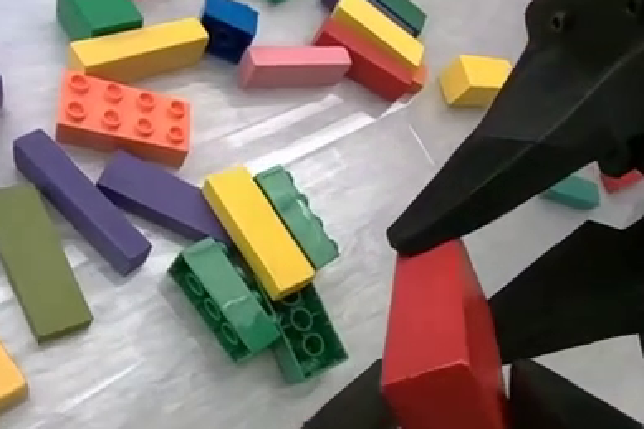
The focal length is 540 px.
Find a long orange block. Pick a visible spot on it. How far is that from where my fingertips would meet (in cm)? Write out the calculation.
Where the fingertips would meet: at (437, 386), depth ≈ 11.0 cm
Long orange block: at (115, 115), depth ≈ 27.6 cm
Ahead = object depth - fingertip depth = 27.6 - 11.0 = 16.6 cm
Right of the fingertips ≈ -15.1 cm
Down from the fingertips ≈ -11.1 cm
Total distance = sqrt(ahead^2 + right^2 + down^2) = sqrt(16.6^2 + (-15.1)^2 + (-11.1)^2) = 25.0 cm
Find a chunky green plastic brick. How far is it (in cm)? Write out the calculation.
Position in the image: (303, 222)
Edges: (268, 171), (328, 261)
Apparent size = sqrt((328 - 268)^2 + (261 - 171)^2) = 108 px
Physical size ≈ 6.1 cm
Distance from the camera = focal length * physical size / apparent size = 540 * 6.1 / 108 = 30.5 cm
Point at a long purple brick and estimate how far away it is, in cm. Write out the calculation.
Position in the image: (45, 164)
Edges: (65, 215), (94, 188)
Apparent size = sqrt((94 - 65)^2 + (215 - 188)^2) = 40 px
Physical size ≈ 2.0 cm
Distance from the camera = focal length * physical size / apparent size = 540 * 2.0 / 40 = 27.0 cm
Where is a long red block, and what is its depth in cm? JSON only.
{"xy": [442, 378], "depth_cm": 8.2}
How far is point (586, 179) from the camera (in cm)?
51.4
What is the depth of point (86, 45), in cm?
27.4
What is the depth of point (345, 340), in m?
0.34
